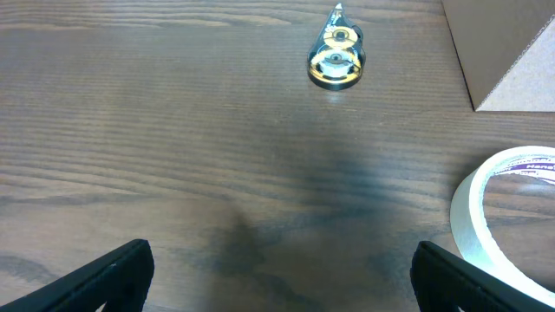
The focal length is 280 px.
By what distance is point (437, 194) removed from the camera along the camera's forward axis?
17.9 centimetres

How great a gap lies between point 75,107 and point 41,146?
1.64 inches

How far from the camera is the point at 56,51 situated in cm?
28.4

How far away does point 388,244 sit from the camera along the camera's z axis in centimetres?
16.8

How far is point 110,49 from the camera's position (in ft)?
0.911

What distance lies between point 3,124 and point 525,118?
0.420 meters

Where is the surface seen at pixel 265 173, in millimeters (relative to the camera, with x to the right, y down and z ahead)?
(-10, 12, 198)

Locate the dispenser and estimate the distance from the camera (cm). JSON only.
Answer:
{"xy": [337, 54], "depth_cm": 22.7}

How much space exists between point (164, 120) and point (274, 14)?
153 mm

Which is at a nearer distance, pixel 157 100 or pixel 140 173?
pixel 140 173

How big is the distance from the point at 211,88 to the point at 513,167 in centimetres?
22.4

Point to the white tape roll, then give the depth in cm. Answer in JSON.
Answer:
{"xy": [503, 226], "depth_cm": 16.7}

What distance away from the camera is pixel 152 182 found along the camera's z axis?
0.665 ft

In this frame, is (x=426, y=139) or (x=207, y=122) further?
(x=207, y=122)

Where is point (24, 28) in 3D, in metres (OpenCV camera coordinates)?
(-0.281, -0.141, 0.307)

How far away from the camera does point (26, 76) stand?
0.270 metres

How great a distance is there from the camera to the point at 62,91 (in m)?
0.256

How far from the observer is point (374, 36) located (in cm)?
25.2

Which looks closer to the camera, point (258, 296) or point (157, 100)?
point (258, 296)
